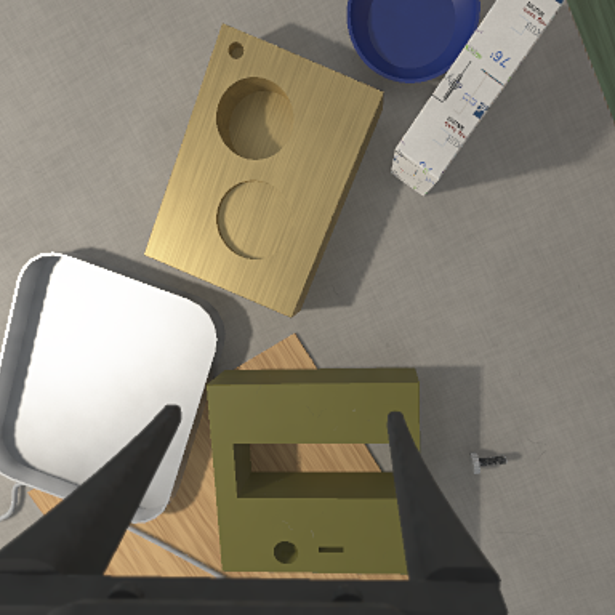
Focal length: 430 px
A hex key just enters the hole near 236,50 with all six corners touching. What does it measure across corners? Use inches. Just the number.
0.4
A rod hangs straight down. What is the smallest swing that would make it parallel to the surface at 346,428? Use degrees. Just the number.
90
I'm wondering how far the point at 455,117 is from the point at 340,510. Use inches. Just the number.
9.5
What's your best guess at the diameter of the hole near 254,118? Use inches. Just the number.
1.8
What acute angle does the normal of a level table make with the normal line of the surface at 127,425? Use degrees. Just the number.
0
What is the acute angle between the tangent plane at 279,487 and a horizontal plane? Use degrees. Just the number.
90
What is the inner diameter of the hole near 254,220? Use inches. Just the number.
1.9
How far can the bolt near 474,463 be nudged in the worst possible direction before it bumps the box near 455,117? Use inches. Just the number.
7.1
